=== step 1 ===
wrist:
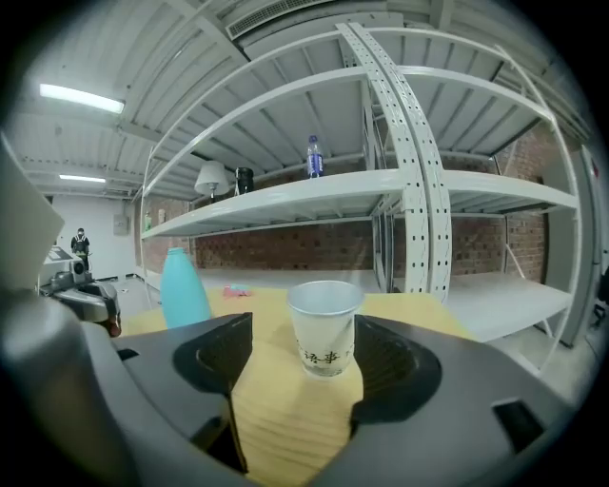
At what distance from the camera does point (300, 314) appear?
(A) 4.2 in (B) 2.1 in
A
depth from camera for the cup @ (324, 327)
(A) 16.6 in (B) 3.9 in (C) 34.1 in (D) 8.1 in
B
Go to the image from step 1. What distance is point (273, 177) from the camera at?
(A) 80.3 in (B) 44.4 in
B
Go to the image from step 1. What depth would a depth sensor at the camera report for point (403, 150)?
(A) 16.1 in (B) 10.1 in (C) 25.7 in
B
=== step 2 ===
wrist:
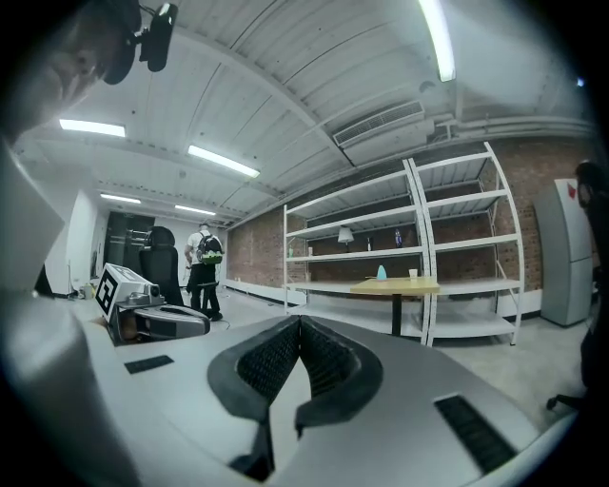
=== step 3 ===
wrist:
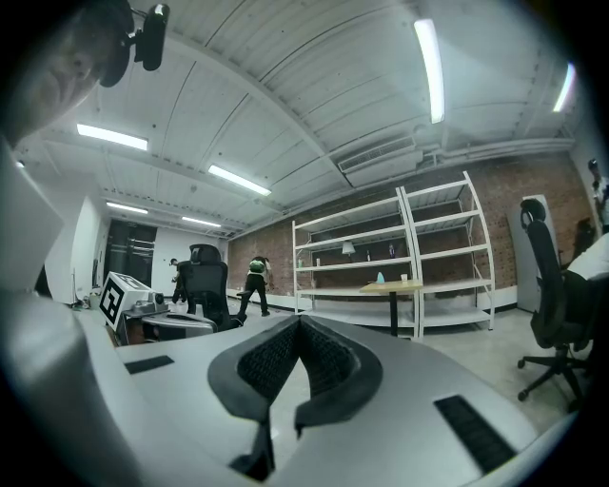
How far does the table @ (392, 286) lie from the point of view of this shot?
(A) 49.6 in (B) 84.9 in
A
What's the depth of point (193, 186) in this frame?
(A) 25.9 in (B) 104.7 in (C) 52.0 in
B
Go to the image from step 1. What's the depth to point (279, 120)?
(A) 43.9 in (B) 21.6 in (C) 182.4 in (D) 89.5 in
B
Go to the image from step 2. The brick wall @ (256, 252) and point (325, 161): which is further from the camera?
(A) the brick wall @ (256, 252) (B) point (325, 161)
A
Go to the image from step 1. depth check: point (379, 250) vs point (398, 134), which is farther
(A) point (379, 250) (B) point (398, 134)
A
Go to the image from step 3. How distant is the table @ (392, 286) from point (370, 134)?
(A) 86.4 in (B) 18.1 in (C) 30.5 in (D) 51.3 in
A
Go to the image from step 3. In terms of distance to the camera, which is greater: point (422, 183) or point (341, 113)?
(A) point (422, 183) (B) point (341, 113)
A
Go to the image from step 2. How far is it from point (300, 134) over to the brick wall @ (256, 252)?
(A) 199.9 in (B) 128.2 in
B
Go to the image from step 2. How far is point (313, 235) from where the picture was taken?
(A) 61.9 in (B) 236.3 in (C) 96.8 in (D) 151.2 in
C
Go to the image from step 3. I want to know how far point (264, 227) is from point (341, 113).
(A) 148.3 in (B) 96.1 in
A
